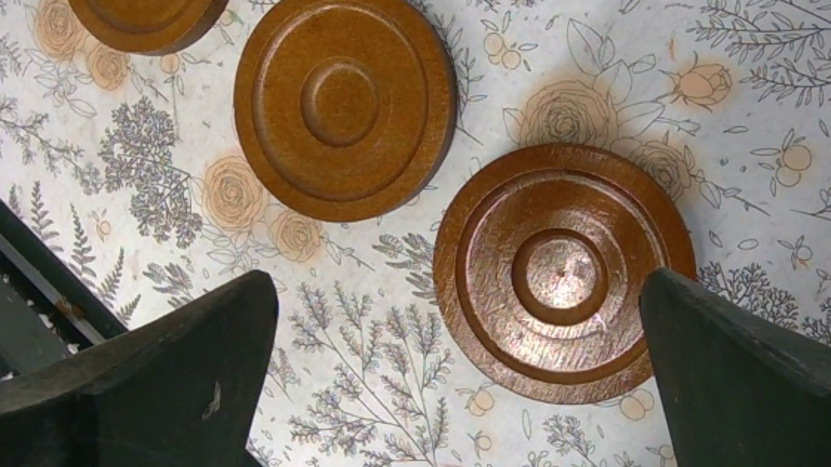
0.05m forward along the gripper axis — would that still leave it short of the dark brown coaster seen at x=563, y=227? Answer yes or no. yes
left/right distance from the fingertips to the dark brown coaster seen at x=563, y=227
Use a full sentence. The horizontal offset in the image from the tool tip to the dark brown coaster seen at x=563, y=227 is 0.043m right.
